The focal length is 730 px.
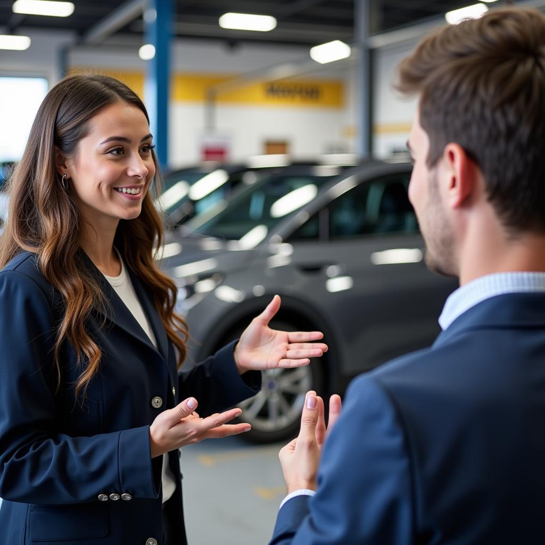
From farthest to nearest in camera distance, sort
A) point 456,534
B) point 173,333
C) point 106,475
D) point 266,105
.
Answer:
point 266,105, point 173,333, point 106,475, point 456,534

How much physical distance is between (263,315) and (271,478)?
7.01ft

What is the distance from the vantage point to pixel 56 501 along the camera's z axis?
143 centimetres

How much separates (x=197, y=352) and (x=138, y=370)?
2.23 meters

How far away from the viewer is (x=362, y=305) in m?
4.17

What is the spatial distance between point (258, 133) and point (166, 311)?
740 inches

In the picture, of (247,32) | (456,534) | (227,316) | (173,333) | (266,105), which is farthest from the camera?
(266,105)

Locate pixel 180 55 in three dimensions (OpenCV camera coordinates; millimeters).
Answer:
(-2378, -5632, 18797)

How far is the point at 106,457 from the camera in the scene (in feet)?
4.65

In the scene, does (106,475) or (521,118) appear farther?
(106,475)

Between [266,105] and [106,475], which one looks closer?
[106,475]

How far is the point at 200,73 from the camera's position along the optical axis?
63.1 ft

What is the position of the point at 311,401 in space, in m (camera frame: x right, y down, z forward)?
(0.06, 0.21, 1.19)

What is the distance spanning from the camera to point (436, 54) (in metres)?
0.93

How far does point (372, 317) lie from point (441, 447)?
3438 mm

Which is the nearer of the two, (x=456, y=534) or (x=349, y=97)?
(x=456, y=534)

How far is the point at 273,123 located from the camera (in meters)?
20.5

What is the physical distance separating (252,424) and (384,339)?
922mm

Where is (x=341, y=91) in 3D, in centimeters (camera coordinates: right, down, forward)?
(205, -535, 2144)

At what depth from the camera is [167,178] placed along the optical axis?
5.72 meters

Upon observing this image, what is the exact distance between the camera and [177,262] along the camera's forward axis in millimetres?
4047

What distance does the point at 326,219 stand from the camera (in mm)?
4266

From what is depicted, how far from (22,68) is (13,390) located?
56.9 feet
